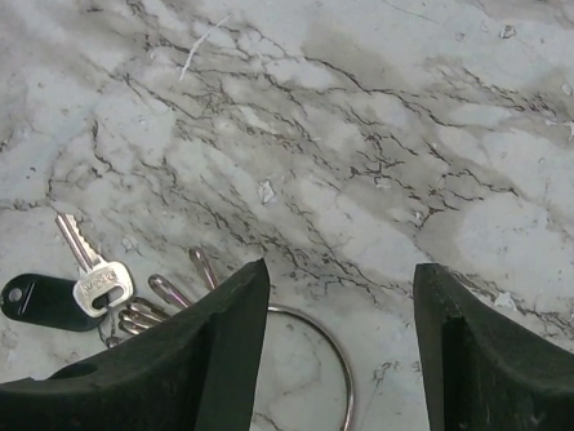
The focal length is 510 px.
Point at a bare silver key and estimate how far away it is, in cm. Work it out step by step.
Location: (105, 278)
Opposite edges: (59, 214), (114, 306)
Apparent size = √((114 − 59)² + (306 − 214)²) = 107 px
Physical size ≈ 5.2 cm
Depth = focal length × physical size / apparent size = 510 × 5.2 / 107 = 24.8 cm
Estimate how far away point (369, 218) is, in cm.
24.1
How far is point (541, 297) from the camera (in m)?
0.24
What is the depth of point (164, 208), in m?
0.24
